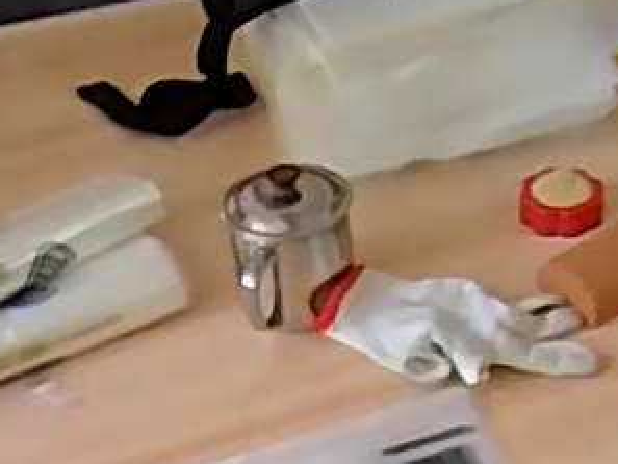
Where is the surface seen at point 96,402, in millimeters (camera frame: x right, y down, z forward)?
(-142, 115, 887)

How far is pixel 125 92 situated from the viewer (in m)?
1.217

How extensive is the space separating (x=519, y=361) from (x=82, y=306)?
0.306m

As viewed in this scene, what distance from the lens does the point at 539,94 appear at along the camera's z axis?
1.037m

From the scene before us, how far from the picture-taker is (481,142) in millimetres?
1042

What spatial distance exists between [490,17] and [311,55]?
150 mm

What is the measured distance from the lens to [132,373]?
900mm

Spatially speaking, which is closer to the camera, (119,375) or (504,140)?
(119,375)

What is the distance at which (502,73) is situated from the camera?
3.406 ft

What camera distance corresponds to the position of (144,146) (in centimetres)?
111.4

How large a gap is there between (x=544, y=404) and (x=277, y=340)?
193mm

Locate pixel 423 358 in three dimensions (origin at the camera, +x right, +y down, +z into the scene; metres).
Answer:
(0.076, 0.084, 0.849)

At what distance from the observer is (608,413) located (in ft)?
2.676

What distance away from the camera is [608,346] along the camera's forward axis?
85.3 centimetres

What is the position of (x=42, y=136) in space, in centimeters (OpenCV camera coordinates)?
(-22.9, -8.3, 113.3)

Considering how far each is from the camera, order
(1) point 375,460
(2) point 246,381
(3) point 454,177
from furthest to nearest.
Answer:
(3) point 454,177, (2) point 246,381, (1) point 375,460

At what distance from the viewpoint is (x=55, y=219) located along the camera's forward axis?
0.955 meters

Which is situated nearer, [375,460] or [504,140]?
[375,460]

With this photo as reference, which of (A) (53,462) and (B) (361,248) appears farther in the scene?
(B) (361,248)

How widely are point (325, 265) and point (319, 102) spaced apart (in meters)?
0.186

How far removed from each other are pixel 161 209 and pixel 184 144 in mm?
160

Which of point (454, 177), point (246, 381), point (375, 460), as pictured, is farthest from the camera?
point (454, 177)

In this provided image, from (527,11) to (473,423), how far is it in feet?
1.235
